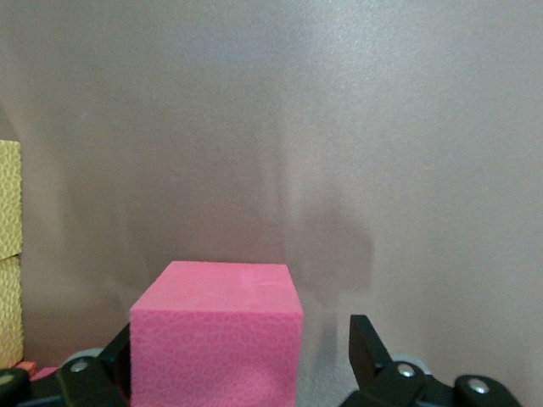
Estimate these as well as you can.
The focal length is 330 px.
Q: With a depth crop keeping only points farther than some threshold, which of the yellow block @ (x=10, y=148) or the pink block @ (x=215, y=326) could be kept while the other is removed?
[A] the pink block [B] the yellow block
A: B
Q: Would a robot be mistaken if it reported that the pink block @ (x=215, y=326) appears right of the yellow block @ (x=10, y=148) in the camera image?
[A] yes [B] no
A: B
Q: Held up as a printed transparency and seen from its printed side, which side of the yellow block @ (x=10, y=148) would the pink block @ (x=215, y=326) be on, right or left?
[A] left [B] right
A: B
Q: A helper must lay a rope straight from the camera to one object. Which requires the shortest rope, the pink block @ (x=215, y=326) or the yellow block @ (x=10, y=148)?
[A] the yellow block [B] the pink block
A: B
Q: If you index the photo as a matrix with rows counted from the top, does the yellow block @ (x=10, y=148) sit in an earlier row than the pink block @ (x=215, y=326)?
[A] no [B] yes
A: B
